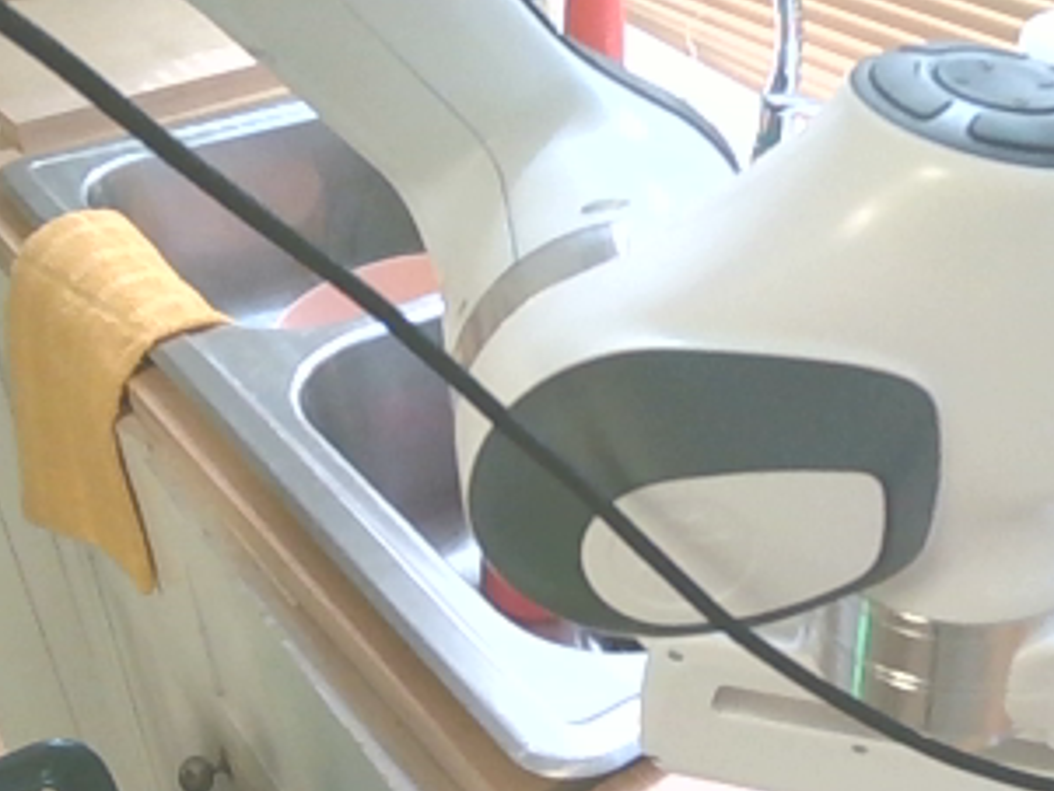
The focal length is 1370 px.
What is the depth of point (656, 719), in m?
0.461
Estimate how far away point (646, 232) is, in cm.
31.8
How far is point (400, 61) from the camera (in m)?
0.356
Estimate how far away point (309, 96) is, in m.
0.362
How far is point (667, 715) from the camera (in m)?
0.458
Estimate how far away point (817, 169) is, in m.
0.301
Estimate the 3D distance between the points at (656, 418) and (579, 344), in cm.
2.5
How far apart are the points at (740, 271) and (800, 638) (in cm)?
15.6
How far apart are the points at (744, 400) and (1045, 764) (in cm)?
19.2
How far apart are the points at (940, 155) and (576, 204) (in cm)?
9.7
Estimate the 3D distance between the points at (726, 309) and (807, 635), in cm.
15.3
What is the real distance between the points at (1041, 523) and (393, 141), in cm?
19.9
